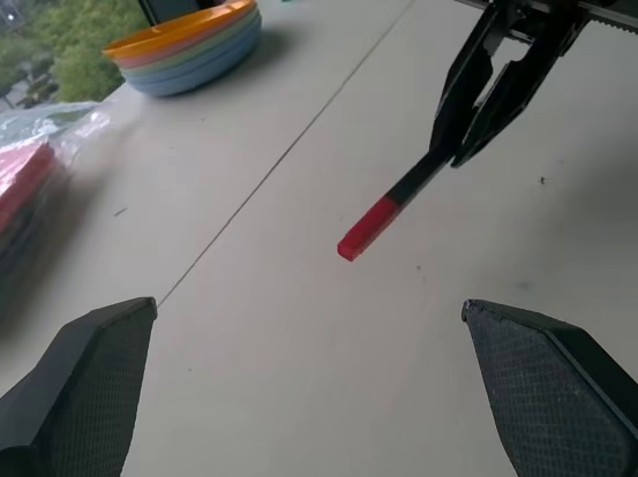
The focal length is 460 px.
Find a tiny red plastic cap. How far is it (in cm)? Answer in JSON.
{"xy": [385, 210], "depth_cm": 19.2}
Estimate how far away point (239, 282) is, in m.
0.280
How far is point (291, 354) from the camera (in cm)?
22.8
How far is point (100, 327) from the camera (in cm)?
7.5
